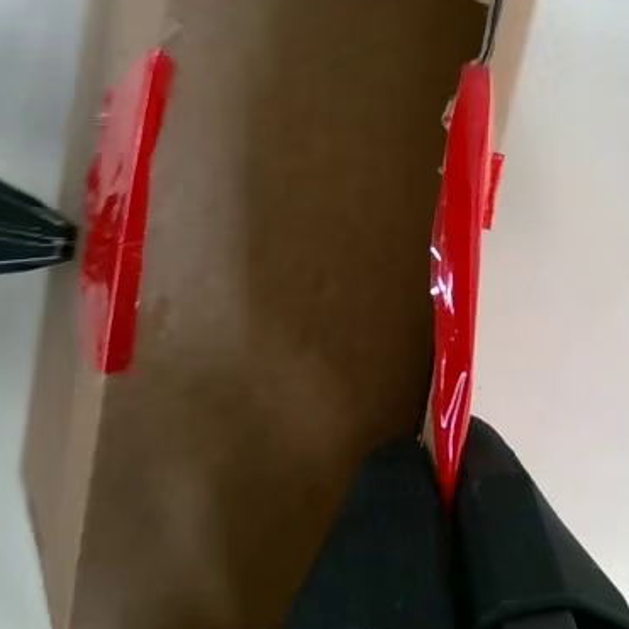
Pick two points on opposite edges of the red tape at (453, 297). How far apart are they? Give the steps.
Physical span ≈ 4.6 cm
Endpoints: (433, 458), (484, 62)
Span in the image = sqrt((484 - 433)^2 + (458 - 62)^2) = 399 px
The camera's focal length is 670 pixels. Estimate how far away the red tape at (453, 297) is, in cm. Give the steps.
Depth = focal length * physical span / span in the image = 670 * 4.6 / 399 = 7.7 cm
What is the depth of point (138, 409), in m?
0.098
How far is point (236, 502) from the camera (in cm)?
10.5
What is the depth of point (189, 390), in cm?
10.0
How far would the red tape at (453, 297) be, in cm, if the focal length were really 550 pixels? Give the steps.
Depth = focal length * physical span / span in the image = 550 * 4.6 / 399 = 6.3 cm
